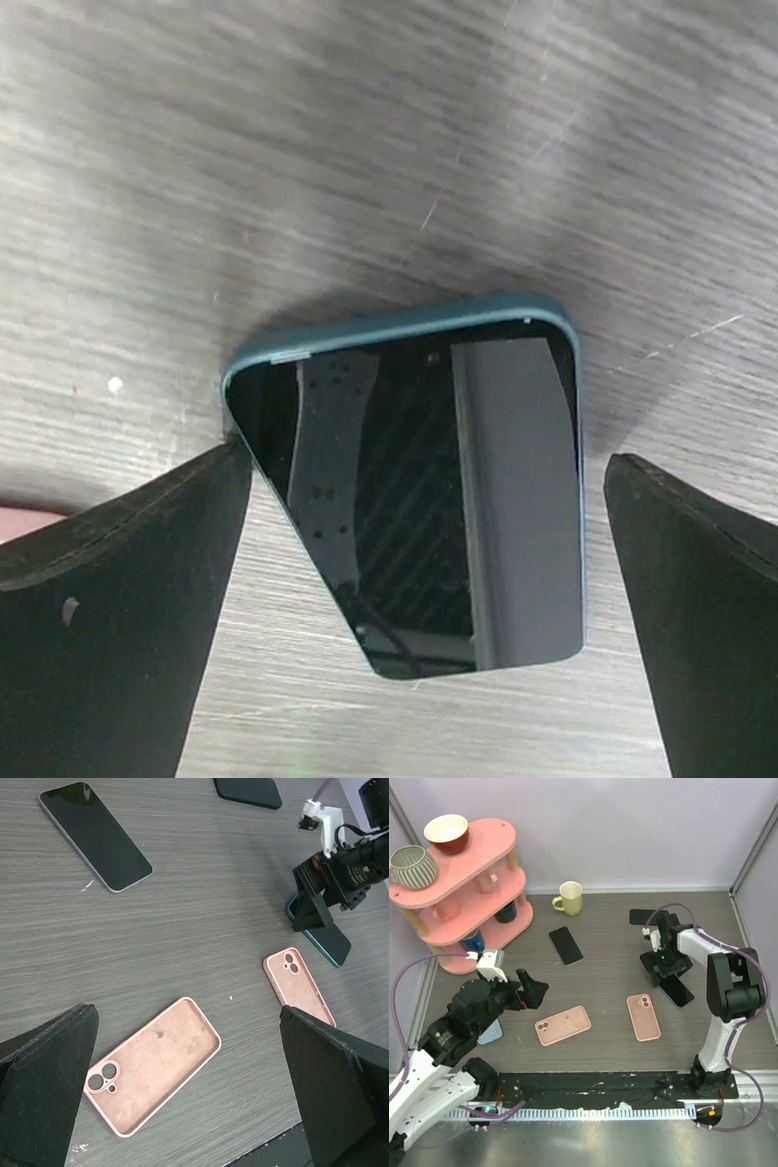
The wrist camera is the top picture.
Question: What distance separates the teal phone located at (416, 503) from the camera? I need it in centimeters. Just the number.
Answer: 15.3

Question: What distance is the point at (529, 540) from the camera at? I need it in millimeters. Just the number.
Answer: 164

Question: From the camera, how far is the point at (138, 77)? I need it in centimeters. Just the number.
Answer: 9.8

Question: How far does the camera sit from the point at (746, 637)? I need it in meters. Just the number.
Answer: 0.079

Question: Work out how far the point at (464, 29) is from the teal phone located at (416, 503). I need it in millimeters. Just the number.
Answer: 101

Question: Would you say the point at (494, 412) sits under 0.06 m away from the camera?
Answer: no

